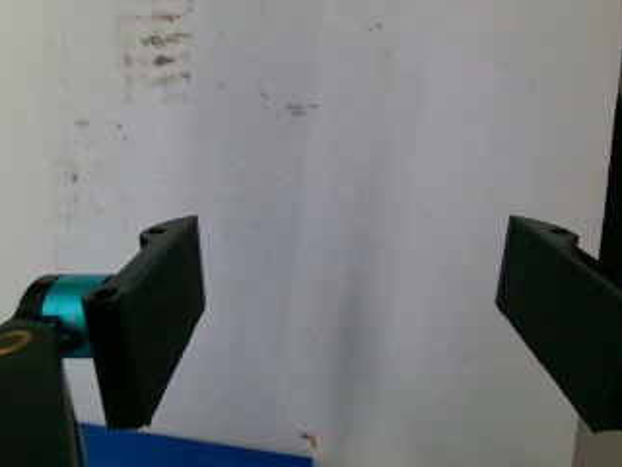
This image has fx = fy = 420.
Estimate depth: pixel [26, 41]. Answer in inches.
9.6
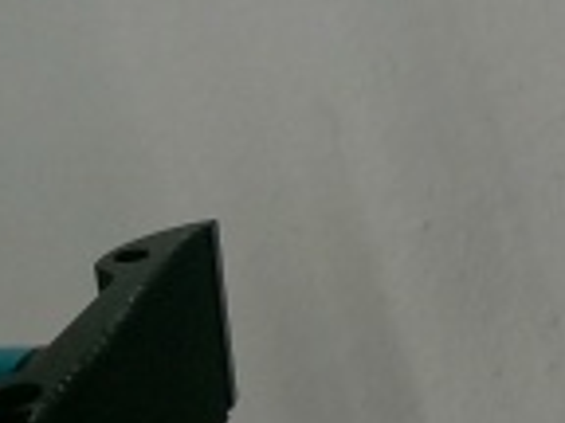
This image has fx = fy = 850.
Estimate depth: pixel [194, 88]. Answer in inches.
7.3
